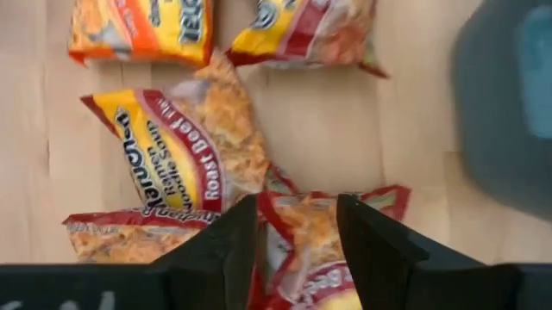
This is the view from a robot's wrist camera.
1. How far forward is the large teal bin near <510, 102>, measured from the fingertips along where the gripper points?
About 0.088 m.
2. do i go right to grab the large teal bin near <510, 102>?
Yes.
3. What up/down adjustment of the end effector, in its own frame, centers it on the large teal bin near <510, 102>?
Up 0.025 m.
